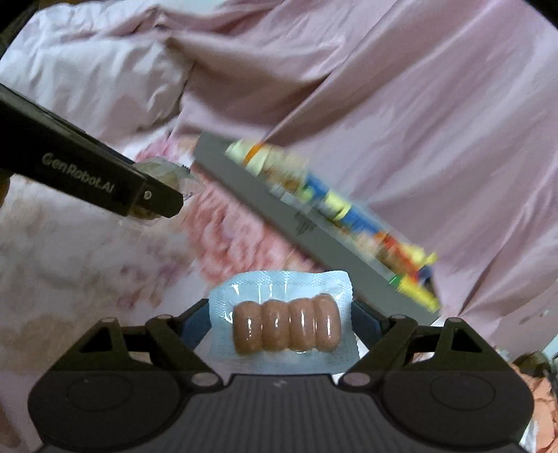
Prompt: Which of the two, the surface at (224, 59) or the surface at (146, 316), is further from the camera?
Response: surface at (224, 59)

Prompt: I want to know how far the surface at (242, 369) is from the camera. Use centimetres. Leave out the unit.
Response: 11.5

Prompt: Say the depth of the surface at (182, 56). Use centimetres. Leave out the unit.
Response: 33.3

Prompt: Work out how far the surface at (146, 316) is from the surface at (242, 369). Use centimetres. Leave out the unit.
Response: 12.7

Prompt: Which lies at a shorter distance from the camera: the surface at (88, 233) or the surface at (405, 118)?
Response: surface at (88, 233)

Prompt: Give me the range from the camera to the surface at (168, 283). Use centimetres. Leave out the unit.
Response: 23.5

